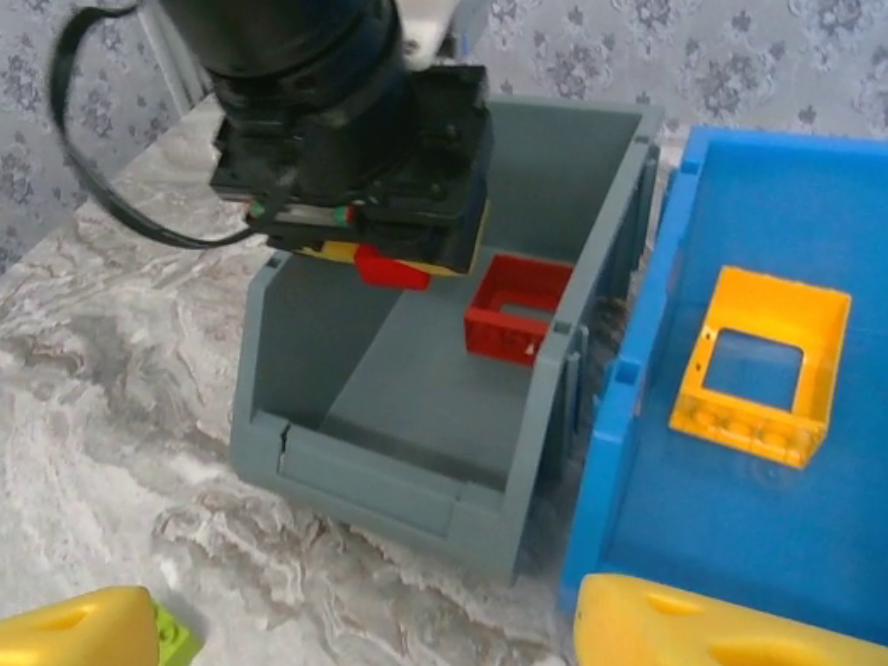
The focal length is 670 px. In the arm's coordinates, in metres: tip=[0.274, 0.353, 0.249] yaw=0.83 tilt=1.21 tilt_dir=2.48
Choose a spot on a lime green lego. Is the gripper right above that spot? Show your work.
Lime green lego: at (179, 644)
Where the gripper would land: below the image
Error right in the image ≈ -0.130 m
Error up in the image ≈ 0.080 m
Image right, in the arm's axes = (cos(yaw), sin(yaw)) = (cos(0.83), sin(0.83)) = (0.675, 0.738)
Image up, in the arm's axes = (-sin(yaw), cos(yaw)) = (-0.738, 0.675)
Move = error right × image right + error up × image up = -0.130 × (0.675, 0.738) + 0.080 × (-0.738, 0.675) = (-0.147, -0.042) m
New position = tip + move = (0.274, 0.353) + (-0.147, -0.042) = (0.127, 0.311) m
Length of the move = √((-0.147)² + (-0.042)²) = 0.153 m
Lined up (within 0.02 m)? 0.153 ≥ 0.02, so no
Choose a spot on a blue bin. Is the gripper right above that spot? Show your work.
Blue bin: at (685, 512)
Where the gripper would land: below the image
Error right in the image ≈ 0.116 m
Error up in the image ≈ 0.128 m
Image right, in the arm's axes = (cos(yaw), sin(yaw)) = (cos(0.83), sin(0.83)) = (0.675, 0.738)
Image up, in the arm's axes = (-sin(yaw), cos(yaw)) = (-0.738, 0.675)
Move = error right × image right + error up × image up = 0.116 × (0.675, 0.738) + 0.128 × (-0.738, 0.675) = (-0.016, 0.172) m
New position = tip + move = (0.274, 0.353) + (-0.016, 0.172) = (0.258, 0.525) m
Length of the move = √((-0.016)² + 0.172²) = 0.173 m
Lined up (within 0.02 m)? 0.173 ≥ 0.02, so no
